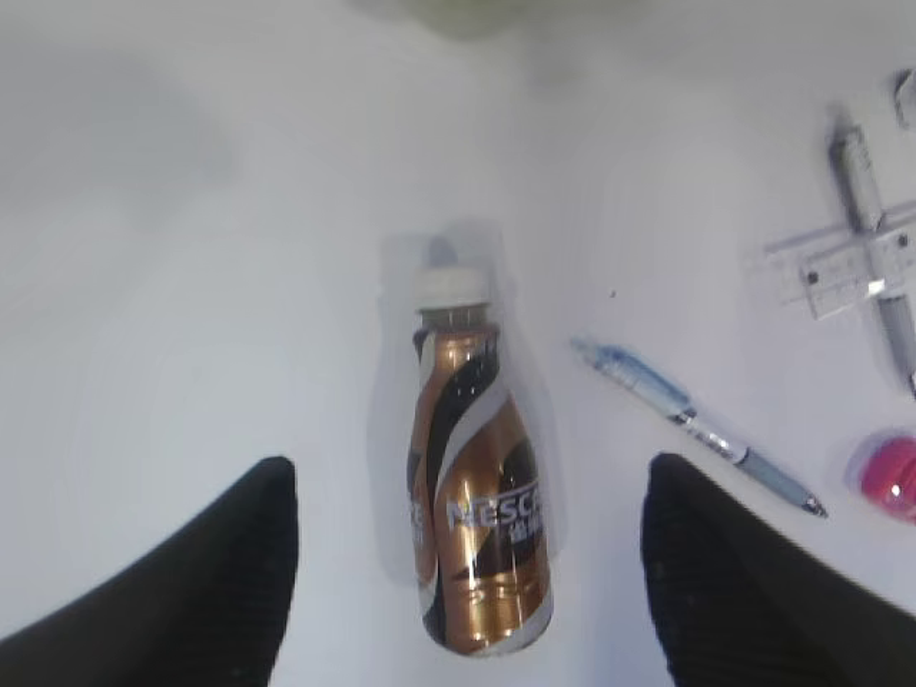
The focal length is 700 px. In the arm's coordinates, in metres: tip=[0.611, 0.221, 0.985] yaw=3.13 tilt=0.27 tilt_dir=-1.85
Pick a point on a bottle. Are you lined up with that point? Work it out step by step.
Bottle: at (475, 513)
Where the gripper would land: (436, 351)
Gap right in the image ≈ 0.016 m
Gap up in the image ≈ -0.062 m
Image right, in the arm's axes = (cos(yaw), sin(yaw)) = (cos(3.13), sin(3.13)) = (-1.000, 0.012)
Image up, in the arm's axes = (-sin(yaw), cos(yaw)) = (-0.012, -1.000)
Move = gap right × image right + gap up × image up = 0.016 × (-1.000, 0.012) + (-0.062) × (-0.012, -1.000) = (-0.015, 0.062) m
New position = tip + move = (0.611, 0.221) + (-0.015, 0.062) = (0.596, 0.283) m
Length of the move = √((-0.015)² + 0.062²) = 0.064 m
Lined up (within 0.02 m)? 0.064 ≥ 0.02, so no
